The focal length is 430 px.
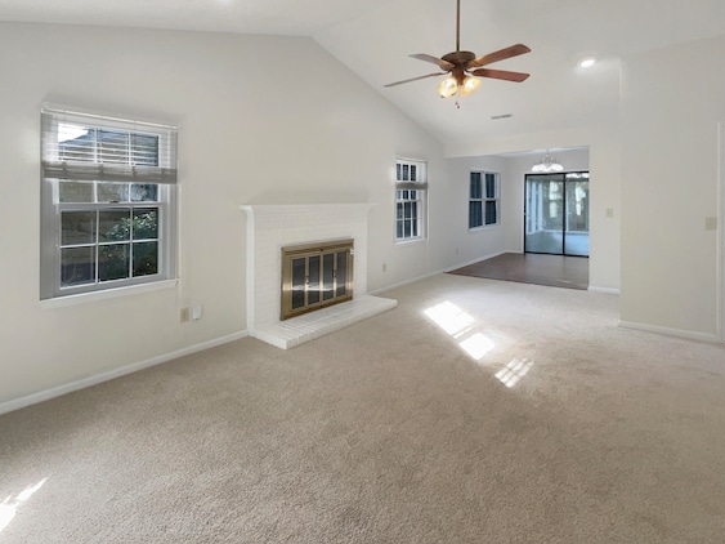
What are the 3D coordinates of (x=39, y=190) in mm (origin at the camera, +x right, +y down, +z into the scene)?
(-2210, -560, 2891)

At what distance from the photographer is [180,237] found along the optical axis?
3749 millimetres

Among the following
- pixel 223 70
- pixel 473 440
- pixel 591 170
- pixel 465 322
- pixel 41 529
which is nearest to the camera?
pixel 41 529

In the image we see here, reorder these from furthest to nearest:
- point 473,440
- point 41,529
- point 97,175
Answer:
point 97,175, point 473,440, point 41,529

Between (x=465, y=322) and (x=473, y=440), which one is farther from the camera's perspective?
(x=465, y=322)

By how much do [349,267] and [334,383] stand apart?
2.46 metres

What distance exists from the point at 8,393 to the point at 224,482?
1.86 m

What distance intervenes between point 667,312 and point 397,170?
4037 millimetres

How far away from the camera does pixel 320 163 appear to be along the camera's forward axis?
5126 mm

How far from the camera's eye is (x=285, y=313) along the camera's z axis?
15.4ft

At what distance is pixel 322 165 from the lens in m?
5.17

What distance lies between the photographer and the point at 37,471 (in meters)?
2.21

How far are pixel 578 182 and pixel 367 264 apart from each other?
6.75 metres

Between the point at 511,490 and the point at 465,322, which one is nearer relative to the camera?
the point at 511,490

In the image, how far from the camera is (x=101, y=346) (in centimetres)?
330

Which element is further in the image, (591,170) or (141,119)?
(591,170)

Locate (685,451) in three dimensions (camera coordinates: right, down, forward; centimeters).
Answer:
(177, 98, 234)

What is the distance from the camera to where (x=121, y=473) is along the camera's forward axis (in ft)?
7.17

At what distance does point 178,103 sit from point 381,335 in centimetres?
288

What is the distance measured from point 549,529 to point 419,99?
554 centimetres

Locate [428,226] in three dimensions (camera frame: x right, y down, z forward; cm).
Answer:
(114, -79, 737)

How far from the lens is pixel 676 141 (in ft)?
13.7

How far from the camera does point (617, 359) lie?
3.76 metres
